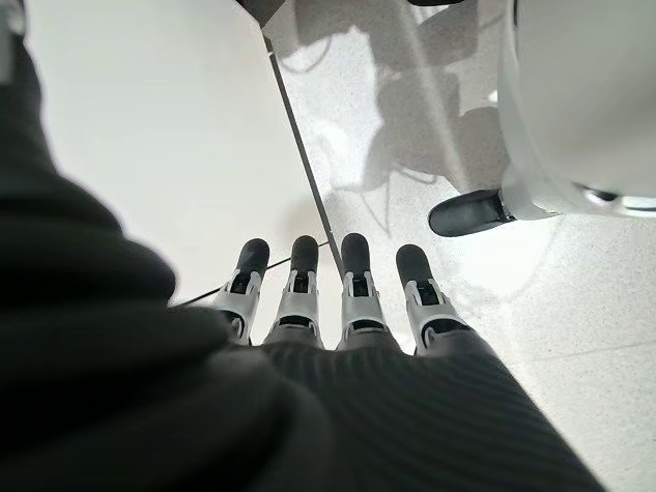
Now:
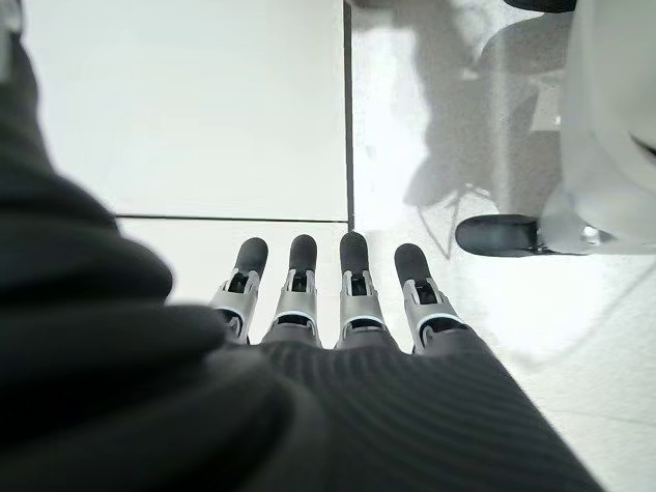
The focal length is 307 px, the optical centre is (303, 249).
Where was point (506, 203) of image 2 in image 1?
[465, 183]
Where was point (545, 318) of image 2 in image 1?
[532, 275]
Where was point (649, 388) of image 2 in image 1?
[641, 310]
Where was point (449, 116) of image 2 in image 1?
[390, 118]
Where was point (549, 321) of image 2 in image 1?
[536, 276]
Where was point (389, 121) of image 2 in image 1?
[337, 136]
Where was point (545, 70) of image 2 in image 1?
[463, 56]
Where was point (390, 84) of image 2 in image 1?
[328, 102]
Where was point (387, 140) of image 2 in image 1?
[340, 153]
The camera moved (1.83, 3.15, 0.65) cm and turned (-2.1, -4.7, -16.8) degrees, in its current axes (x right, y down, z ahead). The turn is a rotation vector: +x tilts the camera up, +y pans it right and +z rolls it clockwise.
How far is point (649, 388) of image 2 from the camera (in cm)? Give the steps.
Match in image 1: (641, 310)
Lens distortion: too large to triangulate
Depth by eye ≈ 41.8 cm
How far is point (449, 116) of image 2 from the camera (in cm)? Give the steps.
Match in image 1: (390, 118)
Lens distortion: small
With the camera's turn undone = (390, 118) rotated by (2.1, 4.7, 16.8) degrees = (457, 136)
Parallax in y = 136 - 116 = 20 px
Pixels from centre = 136 - 249 = -113 px
Depth = (focal length * move down - pixels from centre * move ahead) / parallax = (307 * 3.15 - (-113) * 0.65) / 20 = (967.05 - (-73.45)) / 20 = 1040.5 / 20 = 52.0 cm
